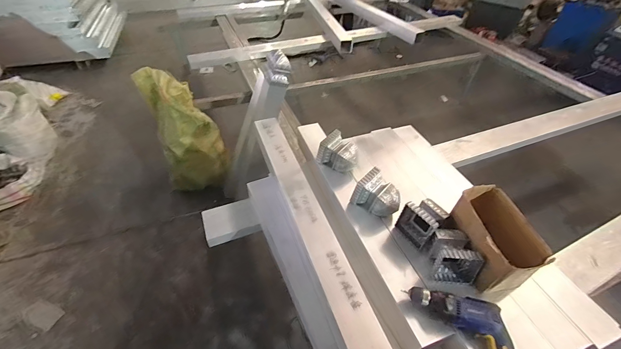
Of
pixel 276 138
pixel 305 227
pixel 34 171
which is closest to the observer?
pixel 305 227

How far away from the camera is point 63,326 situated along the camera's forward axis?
1.403 meters

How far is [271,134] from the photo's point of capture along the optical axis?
48.42 inches

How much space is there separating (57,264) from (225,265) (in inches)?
34.75

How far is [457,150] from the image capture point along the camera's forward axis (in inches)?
58.90

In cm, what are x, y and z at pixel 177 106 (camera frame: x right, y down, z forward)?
(-72.4, -36.9, 158.7)

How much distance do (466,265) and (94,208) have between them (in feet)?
7.144

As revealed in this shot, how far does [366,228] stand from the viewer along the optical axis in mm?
918

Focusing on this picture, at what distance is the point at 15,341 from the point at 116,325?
0.402m

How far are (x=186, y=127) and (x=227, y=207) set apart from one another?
28.62 inches

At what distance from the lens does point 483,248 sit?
0.745 metres

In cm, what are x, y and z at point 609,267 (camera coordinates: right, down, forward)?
(107.7, 33.4, 105.0)

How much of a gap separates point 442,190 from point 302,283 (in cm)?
57.2

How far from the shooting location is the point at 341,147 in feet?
3.526

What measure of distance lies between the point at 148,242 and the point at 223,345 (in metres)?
0.756

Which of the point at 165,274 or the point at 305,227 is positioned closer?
the point at 305,227

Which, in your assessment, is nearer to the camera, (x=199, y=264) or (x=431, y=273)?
(x=431, y=273)

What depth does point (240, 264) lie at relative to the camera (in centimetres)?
169.3

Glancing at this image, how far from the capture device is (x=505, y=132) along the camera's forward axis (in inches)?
60.71

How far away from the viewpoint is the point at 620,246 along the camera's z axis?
1.112 m

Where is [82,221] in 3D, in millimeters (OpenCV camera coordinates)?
(-1435, 297, 1837)

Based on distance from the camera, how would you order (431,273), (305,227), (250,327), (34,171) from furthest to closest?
(34,171), (250,327), (305,227), (431,273)

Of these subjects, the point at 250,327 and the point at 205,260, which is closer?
the point at 250,327
